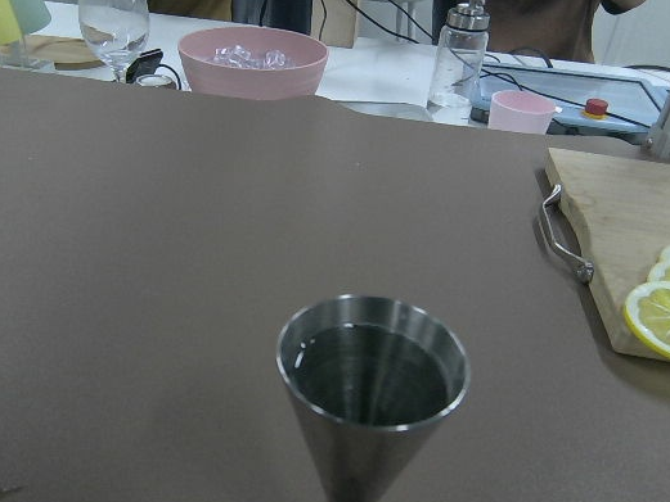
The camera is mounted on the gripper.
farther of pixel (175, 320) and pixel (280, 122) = pixel (280, 122)
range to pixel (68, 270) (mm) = 347
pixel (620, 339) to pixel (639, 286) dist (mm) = 36
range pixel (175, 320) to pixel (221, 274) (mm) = 48
